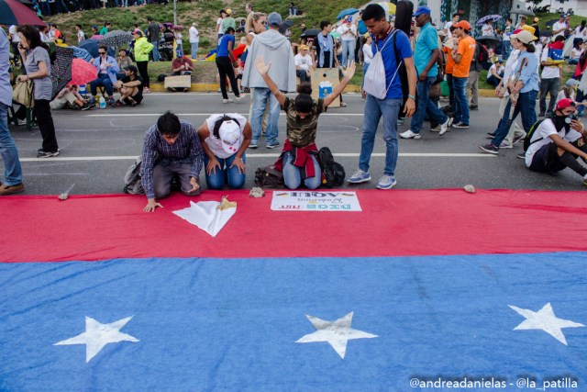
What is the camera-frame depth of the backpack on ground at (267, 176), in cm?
573.8
